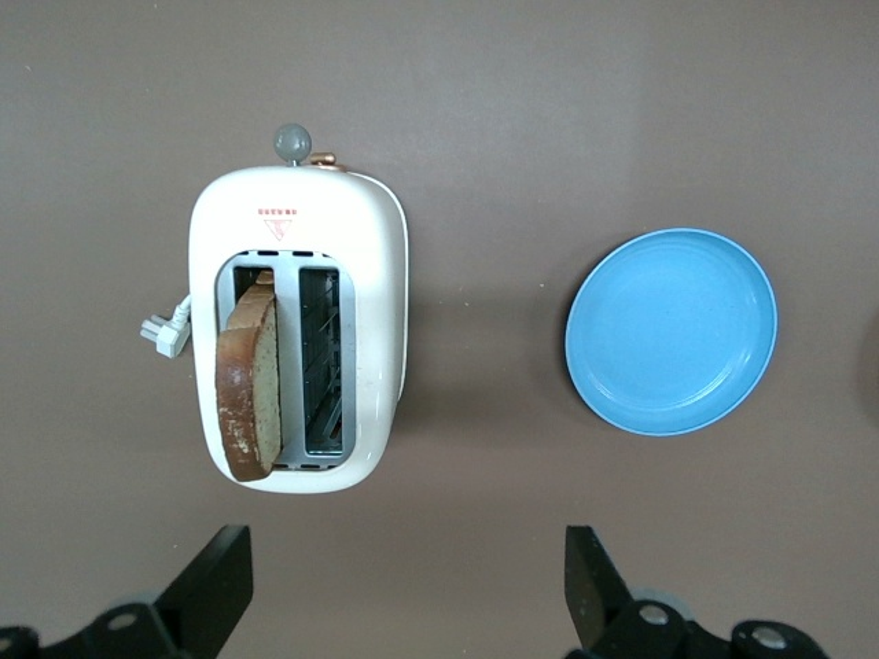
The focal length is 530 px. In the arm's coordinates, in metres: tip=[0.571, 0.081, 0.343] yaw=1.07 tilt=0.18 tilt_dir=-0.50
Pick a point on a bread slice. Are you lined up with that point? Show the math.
Bread slice: at (249, 408)
Spot straight below the gripper: (431, 303)
Error right in the picture ≈ -0.094 m
Error up in the picture ≈ -0.008 m
Picture right, in the arm's axes = (cos(yaw), sin(yaw)) = (cos(1.07), sin(1.07)) = (0.480, 0.877)
Picture up, in the arm's axes = (-sin(yaw), cos(yaw)) = (-0.877, 0.480)
Move = error right · picture right + error up · picture up = -0.094 · (0.480, 0.877) + (-0.008) · (-0.877, 0.480) = (-0.038, -0.086) m
Target = tip + move = (0.571, 0.081) + (-0.038, -0.086) = (0.533, -0.005) m
Length of the move = √((-0.038)² + (-0.086)²) = 0.094 m
Lined up (within 0.02 m)? 0.094 ≥ 0.02, so no
